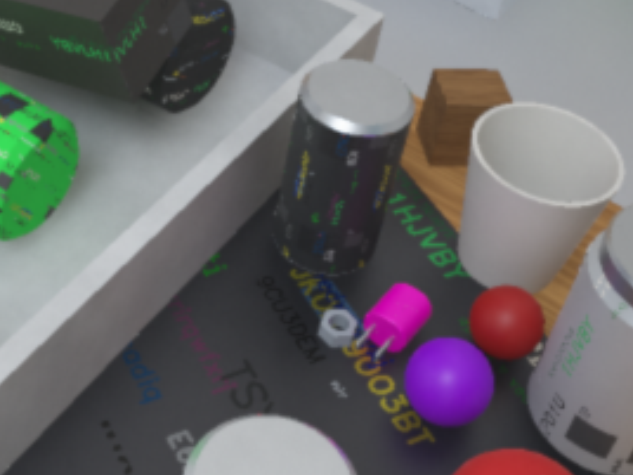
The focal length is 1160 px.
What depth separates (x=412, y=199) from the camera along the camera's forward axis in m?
0.78

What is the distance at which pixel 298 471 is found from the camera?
491 millimetres

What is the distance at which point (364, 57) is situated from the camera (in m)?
0.80

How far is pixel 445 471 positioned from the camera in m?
0.64

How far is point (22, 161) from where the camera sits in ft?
2.10

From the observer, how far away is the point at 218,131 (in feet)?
2.60

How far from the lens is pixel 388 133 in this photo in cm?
63.9

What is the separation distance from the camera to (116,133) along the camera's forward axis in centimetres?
77.3
